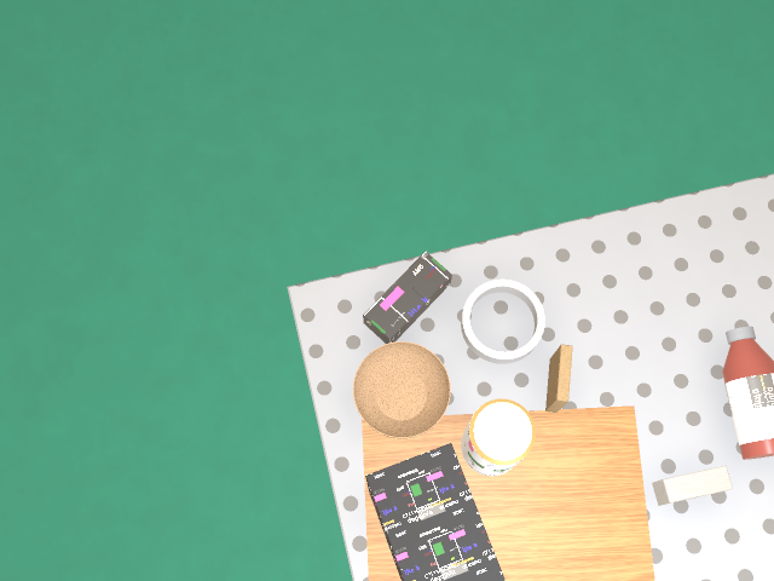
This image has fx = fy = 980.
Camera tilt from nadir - 16°
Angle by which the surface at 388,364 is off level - 40°
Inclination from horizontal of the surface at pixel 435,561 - 0°
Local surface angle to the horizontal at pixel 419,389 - 2°
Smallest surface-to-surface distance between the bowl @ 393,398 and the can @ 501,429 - 1.1 inches
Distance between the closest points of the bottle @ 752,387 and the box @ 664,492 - 1.1 inches
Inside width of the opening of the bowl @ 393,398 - 4.1 inches
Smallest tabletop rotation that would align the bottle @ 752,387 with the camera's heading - 8°
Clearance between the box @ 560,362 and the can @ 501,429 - 1.6 inches
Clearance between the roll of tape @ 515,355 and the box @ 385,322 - 1.1 inches
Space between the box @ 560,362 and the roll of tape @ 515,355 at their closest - 0.8 inches
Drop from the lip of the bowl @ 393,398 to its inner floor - 1.5 inches
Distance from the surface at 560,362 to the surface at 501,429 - 4.4 inches
